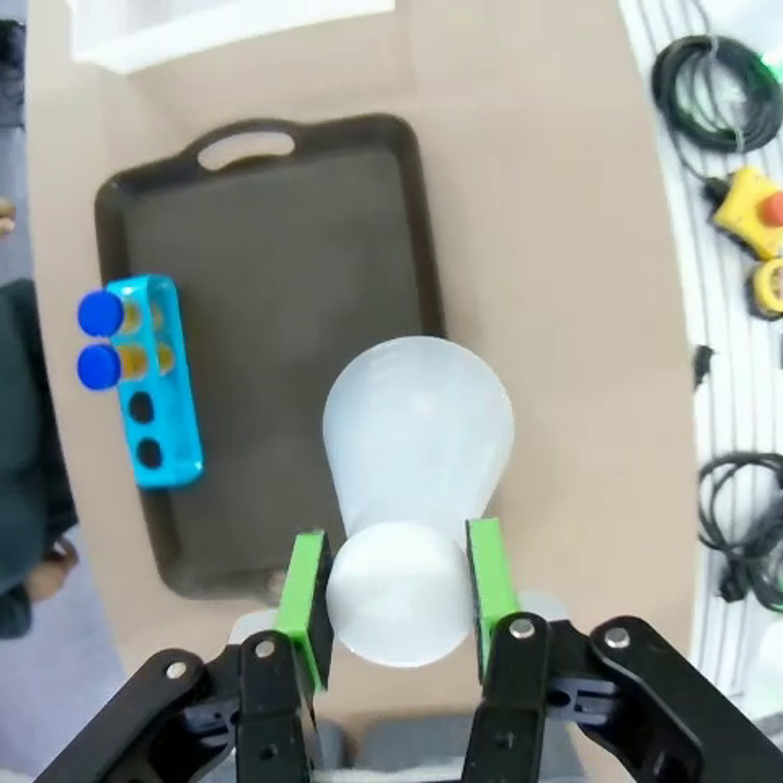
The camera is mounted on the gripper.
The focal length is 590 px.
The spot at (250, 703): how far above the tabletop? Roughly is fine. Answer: It's 41 centimetres up.
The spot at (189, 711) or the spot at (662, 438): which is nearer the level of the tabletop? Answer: The spot at (662, 438) is lower.
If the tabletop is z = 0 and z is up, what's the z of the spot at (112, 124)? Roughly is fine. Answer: It's 0 centimetres up.
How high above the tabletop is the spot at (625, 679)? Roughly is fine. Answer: Its height is 41 centimetres.
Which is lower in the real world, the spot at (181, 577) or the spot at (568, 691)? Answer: The spot at (181, 577) is lower.
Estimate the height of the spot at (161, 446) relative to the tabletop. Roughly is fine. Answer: Its height is 6 centimetres.
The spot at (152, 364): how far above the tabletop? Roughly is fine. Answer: Its height is 6 centimetres.
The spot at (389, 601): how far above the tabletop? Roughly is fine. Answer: It's 37 centimetres up.
